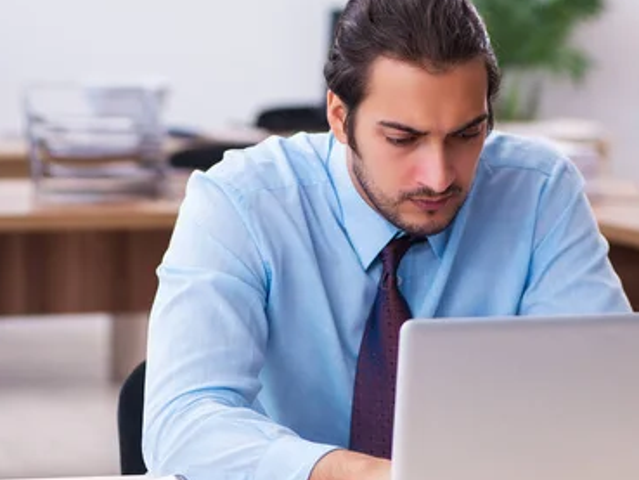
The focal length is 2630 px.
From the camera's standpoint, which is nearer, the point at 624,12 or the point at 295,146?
the point at 295,146

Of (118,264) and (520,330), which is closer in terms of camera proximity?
(520,330)

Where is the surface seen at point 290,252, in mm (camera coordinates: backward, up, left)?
(-3154, -15, 35)

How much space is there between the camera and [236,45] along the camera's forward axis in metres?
10.7

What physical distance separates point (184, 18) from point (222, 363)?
7681mm

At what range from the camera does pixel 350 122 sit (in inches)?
121

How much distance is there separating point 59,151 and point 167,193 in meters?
0.37

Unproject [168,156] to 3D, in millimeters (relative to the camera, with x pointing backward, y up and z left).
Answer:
(-6676, 211, 382)

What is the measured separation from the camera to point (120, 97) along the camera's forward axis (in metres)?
5.89

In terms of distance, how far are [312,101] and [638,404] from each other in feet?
27.6

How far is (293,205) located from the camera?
3183mm

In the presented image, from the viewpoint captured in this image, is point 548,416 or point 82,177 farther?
point 82,177

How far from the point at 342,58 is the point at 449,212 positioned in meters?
0.23

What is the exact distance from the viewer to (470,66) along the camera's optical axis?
2.94 metres

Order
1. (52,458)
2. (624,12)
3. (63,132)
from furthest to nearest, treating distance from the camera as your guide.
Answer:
1. (624,12)
2. (52,458)
3. (63,132)

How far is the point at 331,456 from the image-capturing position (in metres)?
2.69

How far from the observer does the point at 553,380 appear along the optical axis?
2369mm

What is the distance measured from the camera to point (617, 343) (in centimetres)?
239

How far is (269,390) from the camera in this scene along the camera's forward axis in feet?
10.5

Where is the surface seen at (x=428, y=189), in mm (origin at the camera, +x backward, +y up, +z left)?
(-2956, 56, -122)

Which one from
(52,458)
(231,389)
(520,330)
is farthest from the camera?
(52,458)

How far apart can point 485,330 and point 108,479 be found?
2.05 feet

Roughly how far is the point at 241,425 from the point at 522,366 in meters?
0.56
